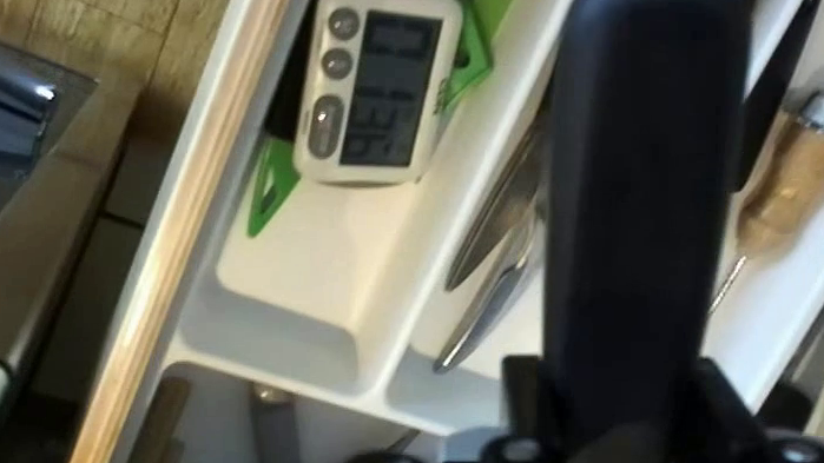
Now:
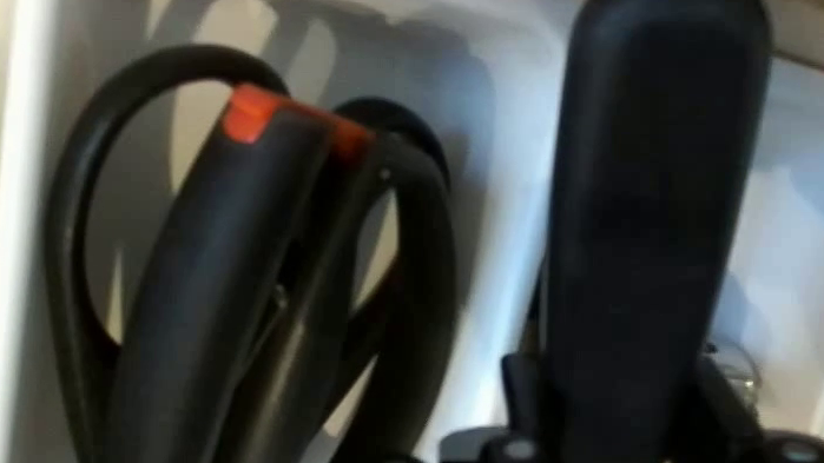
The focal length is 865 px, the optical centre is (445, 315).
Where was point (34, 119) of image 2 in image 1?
out of view
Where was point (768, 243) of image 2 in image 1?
out of view
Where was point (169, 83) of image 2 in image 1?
out of view
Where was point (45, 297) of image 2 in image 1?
out of view
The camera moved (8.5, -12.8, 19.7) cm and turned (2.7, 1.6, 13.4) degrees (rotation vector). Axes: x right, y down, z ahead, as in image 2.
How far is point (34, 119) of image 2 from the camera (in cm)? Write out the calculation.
In image 1: out of view, so can't triangulate
Depth ≈ 13.5 cm
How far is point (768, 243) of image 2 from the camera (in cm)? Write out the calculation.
In image 1: out of view, so can't triangulate
Depth ≈ 21.7 cm
